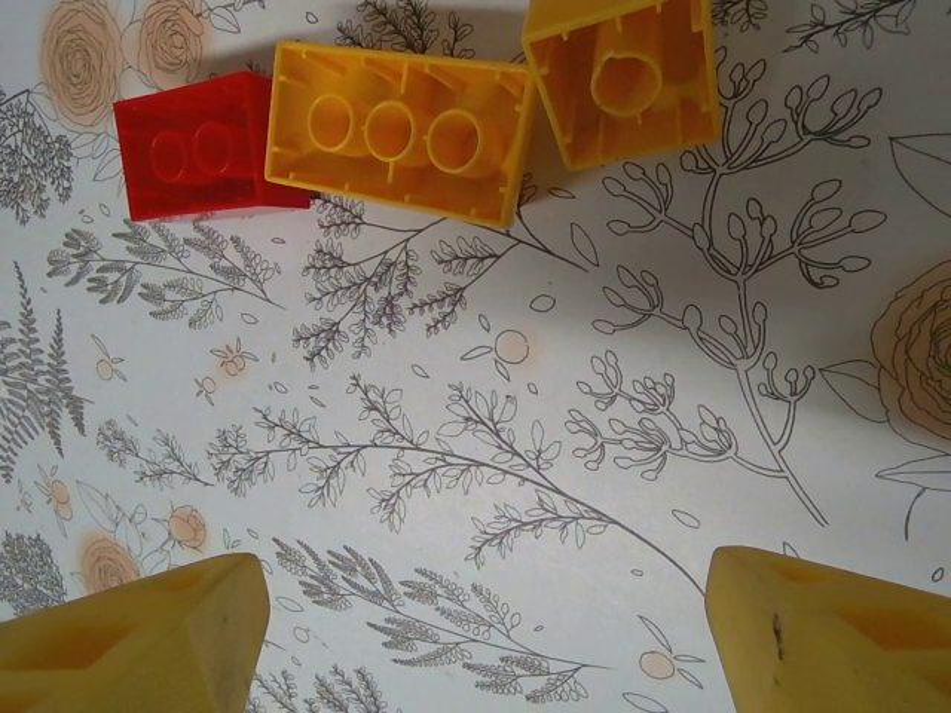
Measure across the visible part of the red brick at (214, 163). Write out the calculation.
True size ≈ 3.1 cm
Edge pixels: (201, 82), (222, 209)
Size in pixels = √((222 - 201)² + (209 - 82)²) = 129 px
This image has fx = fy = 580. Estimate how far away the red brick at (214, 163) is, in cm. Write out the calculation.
Depth = focal length · true size / size in pixels = 580 · 3.1 / 129 = 13.9 cm
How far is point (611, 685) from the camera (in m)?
0.154
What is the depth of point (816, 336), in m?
0.121
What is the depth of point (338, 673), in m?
0.193
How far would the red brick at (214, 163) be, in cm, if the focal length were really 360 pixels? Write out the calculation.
Depth = focal length · true size / size in pixels = 360 · 3.1 / 129 = 8.7 cm
